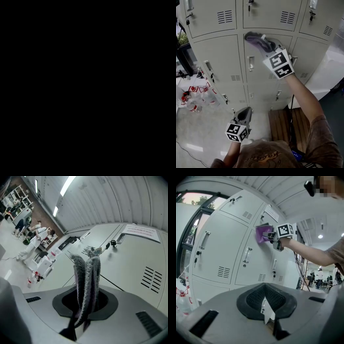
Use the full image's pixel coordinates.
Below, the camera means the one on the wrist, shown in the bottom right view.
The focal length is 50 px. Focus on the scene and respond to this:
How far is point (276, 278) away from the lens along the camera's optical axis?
50.9cm

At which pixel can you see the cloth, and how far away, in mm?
(260, 231), 319 mm

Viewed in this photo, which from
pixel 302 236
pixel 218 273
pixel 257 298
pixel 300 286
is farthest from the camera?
pixel 302 236

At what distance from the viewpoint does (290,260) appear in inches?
26.80

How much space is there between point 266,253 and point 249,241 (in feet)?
0.562

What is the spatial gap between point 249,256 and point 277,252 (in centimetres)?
30.6

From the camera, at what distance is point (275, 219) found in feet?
1.575

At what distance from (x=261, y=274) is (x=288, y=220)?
185.8cm

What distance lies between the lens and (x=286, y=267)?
0.615m

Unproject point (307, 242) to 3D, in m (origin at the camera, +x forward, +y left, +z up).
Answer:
(4.289, -5.613, 2.086)

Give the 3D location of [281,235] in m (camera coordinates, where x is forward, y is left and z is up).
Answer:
(0.227, -0.110, 0.130)

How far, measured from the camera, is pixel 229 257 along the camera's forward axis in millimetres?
280

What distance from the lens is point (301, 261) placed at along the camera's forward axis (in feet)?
11.562

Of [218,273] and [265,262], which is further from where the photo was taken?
[265,262]

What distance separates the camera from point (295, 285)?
0.741 metres

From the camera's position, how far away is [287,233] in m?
0.206

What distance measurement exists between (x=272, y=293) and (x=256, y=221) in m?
0.480

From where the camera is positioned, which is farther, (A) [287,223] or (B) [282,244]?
(B) [282,244]
